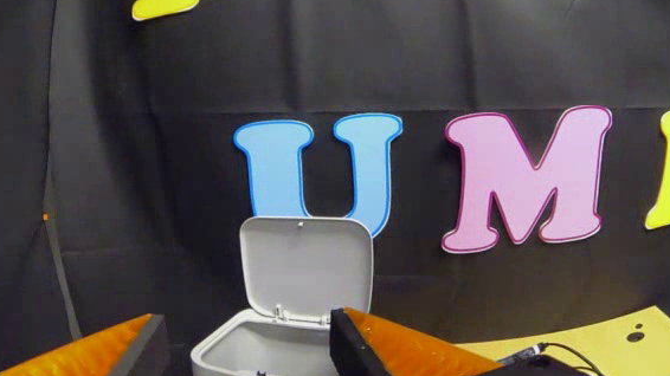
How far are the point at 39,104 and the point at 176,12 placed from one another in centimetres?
42.0

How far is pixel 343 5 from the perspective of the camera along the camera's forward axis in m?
0.660

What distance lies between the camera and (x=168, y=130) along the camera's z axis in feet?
2.477

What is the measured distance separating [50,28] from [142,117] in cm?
40.0

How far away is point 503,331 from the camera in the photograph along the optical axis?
0.808 m

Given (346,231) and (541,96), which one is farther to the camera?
(541,96)

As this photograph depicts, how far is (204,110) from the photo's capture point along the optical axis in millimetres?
735

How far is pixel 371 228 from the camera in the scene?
2.448ft

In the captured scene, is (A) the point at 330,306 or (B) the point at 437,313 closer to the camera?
(A) the point at 330,306

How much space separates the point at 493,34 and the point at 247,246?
24.24 inches

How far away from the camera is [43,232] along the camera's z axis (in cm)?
67.1

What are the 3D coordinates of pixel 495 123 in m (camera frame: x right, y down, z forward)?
(0.309, -0.123, 0.669)

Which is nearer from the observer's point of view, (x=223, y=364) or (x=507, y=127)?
(x=223, y=364)

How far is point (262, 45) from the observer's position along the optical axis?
2.276ft

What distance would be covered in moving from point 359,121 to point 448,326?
0.576 meters

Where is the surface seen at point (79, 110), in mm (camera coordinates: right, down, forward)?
(-595, -191, 725)

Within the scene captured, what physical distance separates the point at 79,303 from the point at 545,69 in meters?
1.177

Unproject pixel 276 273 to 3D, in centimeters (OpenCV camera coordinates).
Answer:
(-8.2, 14.8, 55.3)

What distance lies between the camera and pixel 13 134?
59.6 centimetres

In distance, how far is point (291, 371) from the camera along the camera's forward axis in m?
0.592

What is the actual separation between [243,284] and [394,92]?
58.2cm
